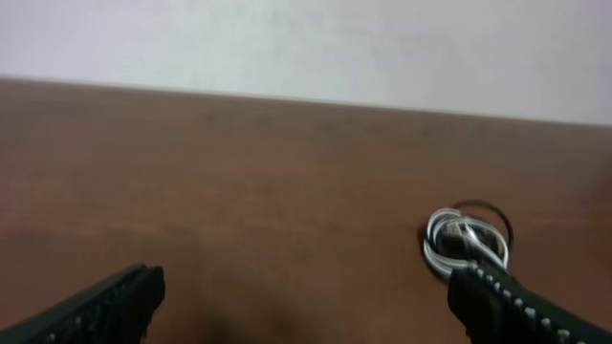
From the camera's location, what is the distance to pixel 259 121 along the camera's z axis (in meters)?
0.513

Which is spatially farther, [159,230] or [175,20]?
[175,20]

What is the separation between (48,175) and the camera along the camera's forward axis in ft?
1.105

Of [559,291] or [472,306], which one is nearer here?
[472,306]

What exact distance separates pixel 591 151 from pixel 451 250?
1.855ft

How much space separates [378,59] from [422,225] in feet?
1.151

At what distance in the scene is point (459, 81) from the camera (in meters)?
0.641

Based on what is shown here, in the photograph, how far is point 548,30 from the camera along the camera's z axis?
0.613m

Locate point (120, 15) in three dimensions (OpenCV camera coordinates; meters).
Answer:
(-0.297, -0.249, 0.487)

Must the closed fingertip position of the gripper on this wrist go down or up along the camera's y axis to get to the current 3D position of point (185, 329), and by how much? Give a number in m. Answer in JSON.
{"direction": "down", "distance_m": 0.083}

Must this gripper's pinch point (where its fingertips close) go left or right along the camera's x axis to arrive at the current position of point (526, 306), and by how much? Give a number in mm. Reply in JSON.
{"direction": "right", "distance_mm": 50}

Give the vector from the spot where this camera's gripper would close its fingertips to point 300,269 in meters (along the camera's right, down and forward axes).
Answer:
(-0.006, 0.057, 0.194)

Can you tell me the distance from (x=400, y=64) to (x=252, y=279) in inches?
19.65

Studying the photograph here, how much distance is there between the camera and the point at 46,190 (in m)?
0.318

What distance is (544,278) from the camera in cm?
32.9

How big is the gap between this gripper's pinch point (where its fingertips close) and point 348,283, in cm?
20.5

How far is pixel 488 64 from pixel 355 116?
0.304 meters

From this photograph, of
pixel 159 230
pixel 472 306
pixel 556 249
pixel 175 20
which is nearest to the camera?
pixel 472 306

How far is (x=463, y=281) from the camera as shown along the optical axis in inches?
3.72

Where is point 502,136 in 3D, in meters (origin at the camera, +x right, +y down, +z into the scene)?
(0.398, -0.075, 0.632)

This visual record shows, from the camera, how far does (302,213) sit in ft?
1.154

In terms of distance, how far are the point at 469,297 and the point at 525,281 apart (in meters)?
0.302

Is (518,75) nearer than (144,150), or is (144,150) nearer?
(144,150)

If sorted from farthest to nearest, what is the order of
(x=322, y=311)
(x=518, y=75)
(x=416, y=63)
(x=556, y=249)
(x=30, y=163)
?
1. (x=518, y=75)
2. (x=416, y=63)
3. (x=556, y=249)
4. (x=30, y=163)
5. (x=322, y=311)

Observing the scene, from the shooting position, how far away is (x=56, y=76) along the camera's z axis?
0.519 meters

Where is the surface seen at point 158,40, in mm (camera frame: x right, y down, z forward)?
(-249, -219, 511)

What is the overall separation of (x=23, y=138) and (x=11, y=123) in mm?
45
